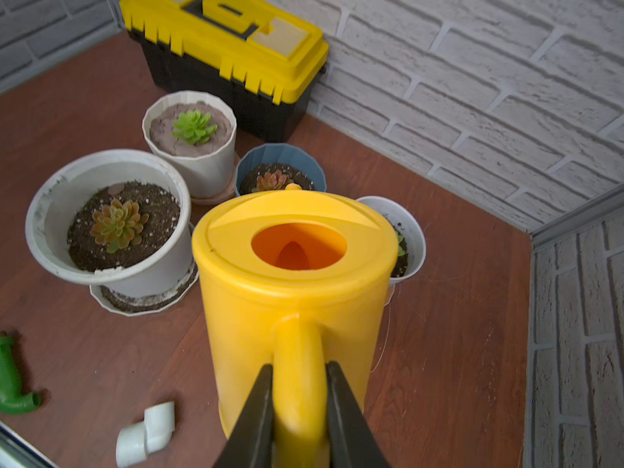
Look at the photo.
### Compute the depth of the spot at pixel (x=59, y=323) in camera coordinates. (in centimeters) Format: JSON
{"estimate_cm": 36}

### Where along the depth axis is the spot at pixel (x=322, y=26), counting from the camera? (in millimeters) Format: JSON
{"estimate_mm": 532}

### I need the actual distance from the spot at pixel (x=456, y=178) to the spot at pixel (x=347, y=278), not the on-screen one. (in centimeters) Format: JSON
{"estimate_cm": 66}

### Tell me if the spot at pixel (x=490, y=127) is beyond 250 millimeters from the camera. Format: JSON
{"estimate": true}

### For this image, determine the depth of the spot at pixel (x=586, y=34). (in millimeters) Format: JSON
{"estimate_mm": 406}

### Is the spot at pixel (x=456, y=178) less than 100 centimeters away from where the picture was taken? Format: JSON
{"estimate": true}

